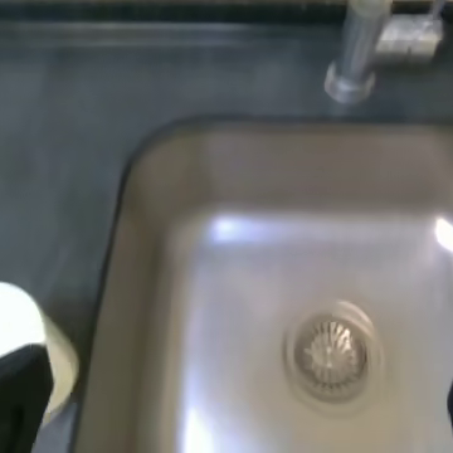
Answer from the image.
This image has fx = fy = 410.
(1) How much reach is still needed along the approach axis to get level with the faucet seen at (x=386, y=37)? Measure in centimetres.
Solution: 35.3 centimetres.
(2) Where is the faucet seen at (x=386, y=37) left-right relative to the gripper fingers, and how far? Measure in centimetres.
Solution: Right: 12.0 centimetres.
